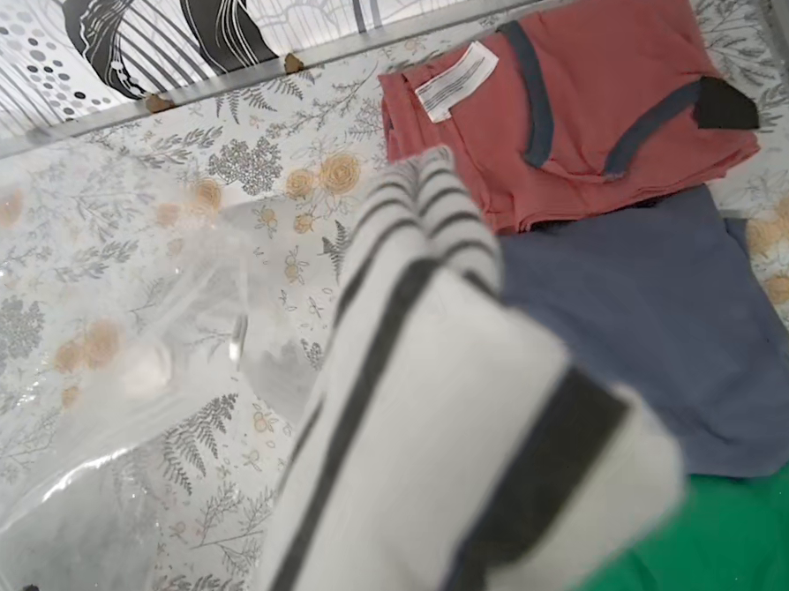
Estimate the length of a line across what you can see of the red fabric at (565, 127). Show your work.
Actual span: about 17.6 cm
Edge pixels: (529, 16), (594, 214)
Span in pixels = sqrt((594 - 529)^2 + (214 - 16)^2) = 208 px
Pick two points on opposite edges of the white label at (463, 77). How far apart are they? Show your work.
Actual span: about 7.6 cm
Edge pixels: (425, 109), (493, 53)
Span in pixels = sqrt((493 - 425)^2 + (109 - 53)^2) = 88 px
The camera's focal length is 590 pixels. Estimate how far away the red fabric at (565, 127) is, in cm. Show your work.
Distance from the camera = focal length * actual span / span in pixels = 590 * 17.6 / 208 = 49.9 cm
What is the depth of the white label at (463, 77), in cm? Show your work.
Distance from the camera = focal length * actual span / span in pixels = 590 * 7.6 / 88 = 51.0 cm
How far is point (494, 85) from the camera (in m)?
0.513
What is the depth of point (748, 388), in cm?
38.2
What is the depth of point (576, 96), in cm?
48.5
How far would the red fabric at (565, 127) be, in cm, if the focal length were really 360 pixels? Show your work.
Distance from the camera = focal length * actual span / span in pixels = 360 * 17.6 / 208 = 30.5 cm
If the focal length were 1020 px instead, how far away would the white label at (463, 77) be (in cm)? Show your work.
Distance from the camera = focal length * actual span / span in pixels = 1020 * 7.6 / 88 = 88.1 cm
